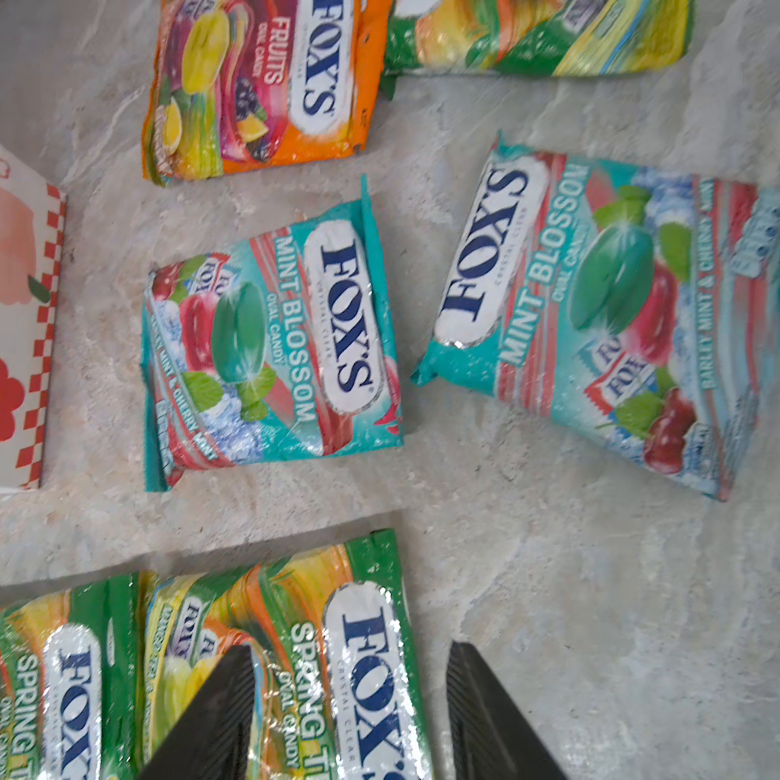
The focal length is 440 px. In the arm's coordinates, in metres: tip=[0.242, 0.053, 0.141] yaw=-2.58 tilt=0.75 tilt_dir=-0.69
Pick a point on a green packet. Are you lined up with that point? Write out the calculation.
Green packet: pixel (16, 689)
Where the gripper would land if lowered vertically: (415, 591)
Gap right in the picture ≈ -0.218 m
Gap up in the picture ≈ -0.050 m
Picture right, in the arm's axes = (cos(yaw), sin(yaw)) = (cos(-2.58), sin(-2.58)) = (-0.846, -0.533)
Picture up, in the arm's axes = (-sin(yaw), cos(yaw)) = (0.533, -0.846)
Move = gap right × picture right + gap up × picture up = -0.218 × (-0.846, -0.533) + (-0.050) × (0.533, -0.846) = (0.158, 0.158) m
Target = tip + move = (0.242, 0.053) + (0.158, 0.158) = (0.400, 0.211) m
Length of the move = √(0.158² + 0.158²) = 0.223 m
Lined up (within 0.02 m)? 0.223 ≥ 0.02, so no
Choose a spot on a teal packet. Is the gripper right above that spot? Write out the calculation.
Teal packet: pixel (619, 299)
Where the gripper would land if lowered vertically: (415, 591)
Gap right in the picture ≈ 0.099 m
Gap up in the picture ≈ 0.122 m
Picture right, in the arm's axes = (cos(yaw), sin(yaw)) = (cos(-2.58), sin(-2.58)) = (-0.846, -0.533)
Picture up, in the arm's axes = (-sin(yaw), cos(yaw)) = (0.533, -0.846)
Move = gap right × picture right + gap up × picture up = 0.099 × (-0.846, -0.533) + 0.122 × (0.533, -0.846) = (-0.019, -0.156) m
Target = tip + move = (0.242, 0.053) + (-0.019, -0.156) = (0.223, -0.103) m
Length of the move = √((-0.019)² + (-0.156)²) = 0.157 m
Lined up (within 0.02 m)? 0.157 ≥ 0.02, so no
